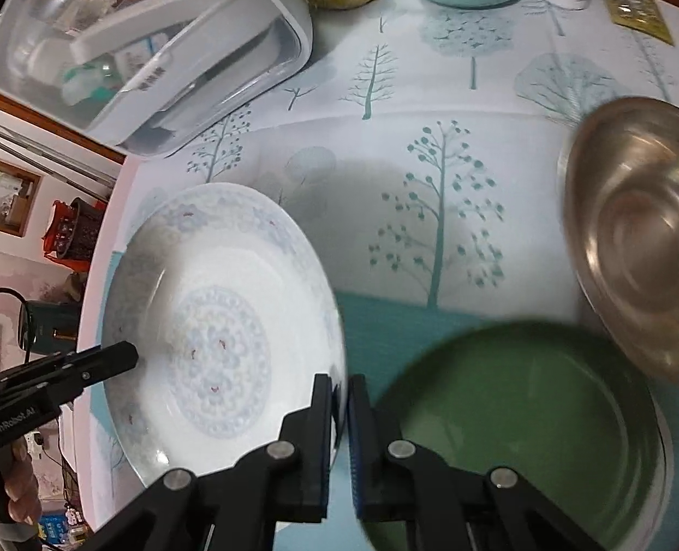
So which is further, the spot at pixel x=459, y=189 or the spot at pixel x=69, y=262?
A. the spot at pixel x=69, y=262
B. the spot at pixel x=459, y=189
A.
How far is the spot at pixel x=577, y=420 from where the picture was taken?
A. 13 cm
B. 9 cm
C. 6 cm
A.
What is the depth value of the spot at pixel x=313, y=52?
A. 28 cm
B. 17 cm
A.
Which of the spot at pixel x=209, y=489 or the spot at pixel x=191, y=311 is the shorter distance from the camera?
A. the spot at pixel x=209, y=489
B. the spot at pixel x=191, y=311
A.
